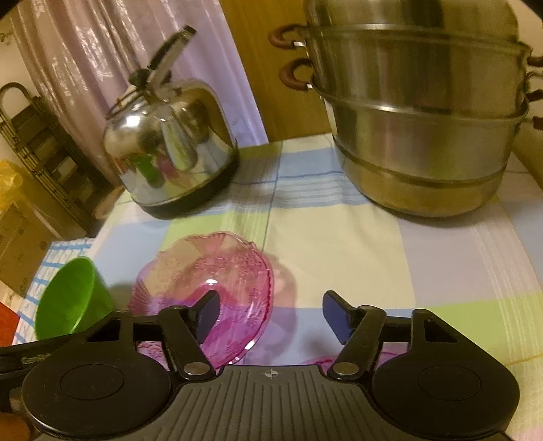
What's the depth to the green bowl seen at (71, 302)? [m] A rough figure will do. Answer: 0.30m
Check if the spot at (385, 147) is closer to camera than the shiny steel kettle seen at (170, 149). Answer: yes
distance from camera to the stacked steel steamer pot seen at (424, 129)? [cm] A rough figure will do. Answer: 18cm
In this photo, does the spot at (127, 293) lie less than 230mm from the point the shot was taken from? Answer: no
